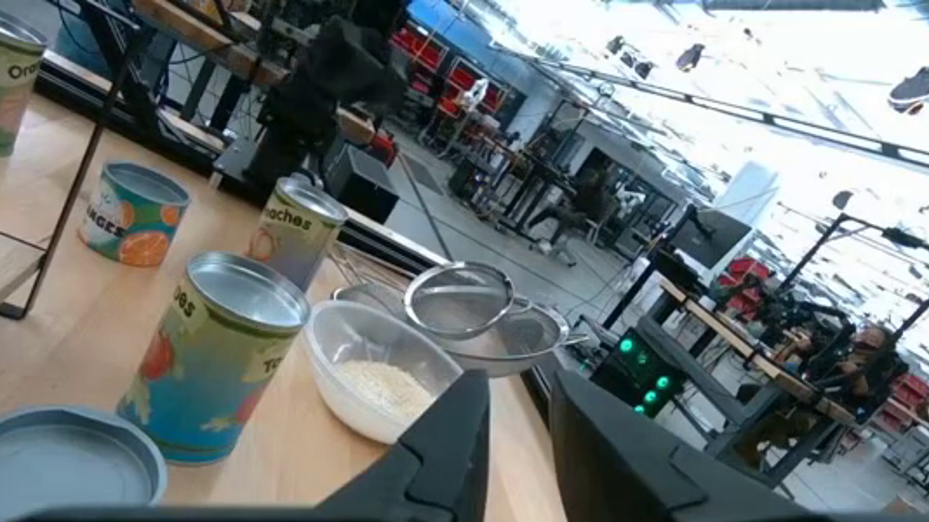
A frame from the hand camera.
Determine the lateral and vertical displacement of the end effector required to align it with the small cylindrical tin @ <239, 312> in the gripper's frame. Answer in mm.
116 mm to the left, 37 mm down.

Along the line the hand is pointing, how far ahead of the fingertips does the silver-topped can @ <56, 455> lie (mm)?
About 75 mm.

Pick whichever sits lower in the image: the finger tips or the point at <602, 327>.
The finger tips.

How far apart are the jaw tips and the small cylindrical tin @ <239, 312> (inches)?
About 7.7 in.

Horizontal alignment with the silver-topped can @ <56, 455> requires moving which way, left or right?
Left.

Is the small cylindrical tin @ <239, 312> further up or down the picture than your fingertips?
Up.

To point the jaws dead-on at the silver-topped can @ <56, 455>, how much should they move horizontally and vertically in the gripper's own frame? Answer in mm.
158 mm to the left, 64 mm down.

